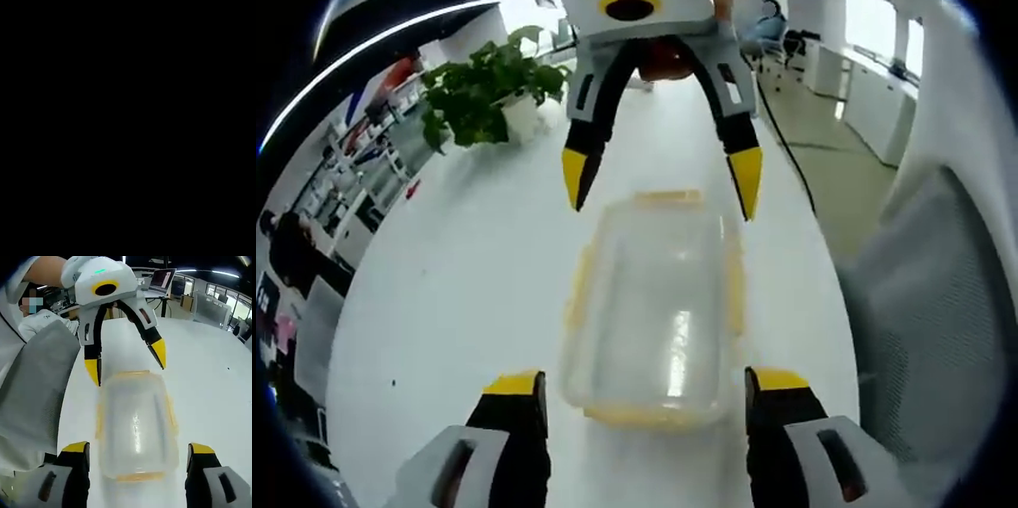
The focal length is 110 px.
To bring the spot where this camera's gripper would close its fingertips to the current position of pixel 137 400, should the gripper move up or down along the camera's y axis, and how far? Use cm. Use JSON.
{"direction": "up", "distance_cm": 2.2}

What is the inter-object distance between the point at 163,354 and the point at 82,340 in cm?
12.6

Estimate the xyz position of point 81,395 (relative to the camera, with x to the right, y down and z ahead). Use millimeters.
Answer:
(-118, 35, 272)

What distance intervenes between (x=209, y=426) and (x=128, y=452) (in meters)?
0.189

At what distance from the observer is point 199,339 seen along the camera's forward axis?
422 mm

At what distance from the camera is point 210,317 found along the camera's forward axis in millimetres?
788

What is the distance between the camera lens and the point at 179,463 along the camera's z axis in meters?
0.151

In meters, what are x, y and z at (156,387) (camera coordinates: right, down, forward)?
(0.074, 0.015, 0.266)

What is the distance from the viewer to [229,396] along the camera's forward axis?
0.222 meters

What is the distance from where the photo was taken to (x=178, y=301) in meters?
4.068

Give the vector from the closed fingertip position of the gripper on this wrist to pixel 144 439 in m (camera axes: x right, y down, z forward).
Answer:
(0.011, 0.048, 0.071)

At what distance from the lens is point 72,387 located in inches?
11.57

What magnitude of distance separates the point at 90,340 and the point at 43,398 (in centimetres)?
22.0

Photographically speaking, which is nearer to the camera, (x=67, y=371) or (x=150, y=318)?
(x=150, y=318)

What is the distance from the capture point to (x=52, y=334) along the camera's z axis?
1.010 ft

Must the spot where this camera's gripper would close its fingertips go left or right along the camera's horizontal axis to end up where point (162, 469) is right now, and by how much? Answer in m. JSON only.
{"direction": "right", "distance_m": 0.041}

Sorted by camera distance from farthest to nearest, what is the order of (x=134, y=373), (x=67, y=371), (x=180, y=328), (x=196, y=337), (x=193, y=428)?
(x=180, y=328), (x=196, y=337), (x=67, y=371), (x=134, y=373), (x=193, y=428)

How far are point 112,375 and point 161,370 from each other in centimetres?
13.5

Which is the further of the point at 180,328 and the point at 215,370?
the point at 180,328

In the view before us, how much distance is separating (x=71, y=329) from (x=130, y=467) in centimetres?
94.9

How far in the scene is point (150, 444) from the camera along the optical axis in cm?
18.4

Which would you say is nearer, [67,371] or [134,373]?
[134,373]

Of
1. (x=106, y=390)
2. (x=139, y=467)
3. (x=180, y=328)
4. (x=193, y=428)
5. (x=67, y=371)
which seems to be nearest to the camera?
(x=139, y=467)

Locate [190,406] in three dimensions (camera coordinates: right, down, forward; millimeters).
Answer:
(151, 55, 225)

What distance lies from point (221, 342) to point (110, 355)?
0.601m

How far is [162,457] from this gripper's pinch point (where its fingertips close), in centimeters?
9.9

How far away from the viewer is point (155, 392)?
259mm
